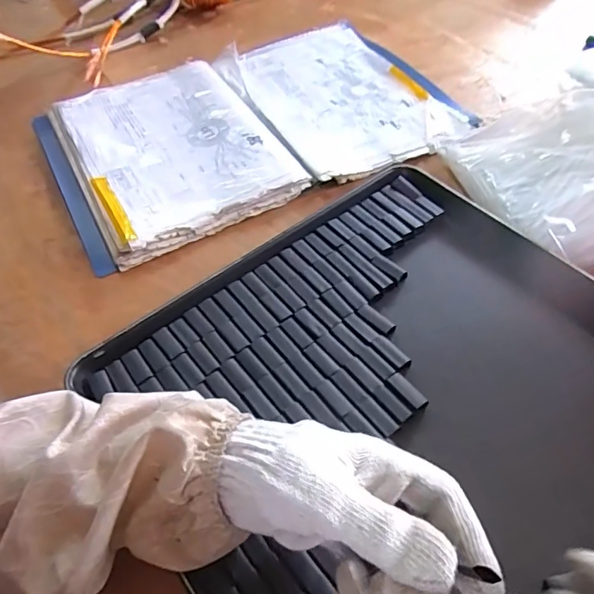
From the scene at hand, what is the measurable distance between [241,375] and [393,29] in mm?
637

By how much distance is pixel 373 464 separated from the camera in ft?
0.823

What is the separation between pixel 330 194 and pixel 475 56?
371 mm

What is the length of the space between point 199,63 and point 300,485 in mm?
622

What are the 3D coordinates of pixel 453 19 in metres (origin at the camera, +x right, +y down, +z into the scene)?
(0.252, -0.447, 0.790)

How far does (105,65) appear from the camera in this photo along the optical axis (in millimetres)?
716

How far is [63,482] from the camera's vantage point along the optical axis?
270 millimetres

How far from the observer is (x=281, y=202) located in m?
0.521

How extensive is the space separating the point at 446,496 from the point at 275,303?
223 mm

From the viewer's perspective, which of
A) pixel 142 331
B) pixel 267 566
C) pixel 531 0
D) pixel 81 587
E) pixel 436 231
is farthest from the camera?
pixel 531 0

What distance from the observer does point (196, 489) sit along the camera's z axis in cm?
25.8

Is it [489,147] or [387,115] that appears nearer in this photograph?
[489,147]

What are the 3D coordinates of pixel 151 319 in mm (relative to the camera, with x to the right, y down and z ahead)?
(-123, 19, 415)

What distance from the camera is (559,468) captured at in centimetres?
35.3

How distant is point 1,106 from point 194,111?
28.2 centimetres

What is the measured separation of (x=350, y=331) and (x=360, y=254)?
0.090 metres

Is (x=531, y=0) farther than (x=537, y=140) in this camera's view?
Yes

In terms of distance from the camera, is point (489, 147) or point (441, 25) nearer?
point (489, 147)

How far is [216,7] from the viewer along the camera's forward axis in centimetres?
81.5

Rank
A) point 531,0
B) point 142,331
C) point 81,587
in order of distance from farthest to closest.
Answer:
1. point 531,0
2. point 142,331
3. point 81,587

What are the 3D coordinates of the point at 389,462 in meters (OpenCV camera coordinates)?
(0.048, 0.085, 0.252)

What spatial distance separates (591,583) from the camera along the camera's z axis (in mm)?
202

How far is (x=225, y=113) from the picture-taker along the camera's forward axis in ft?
1.964
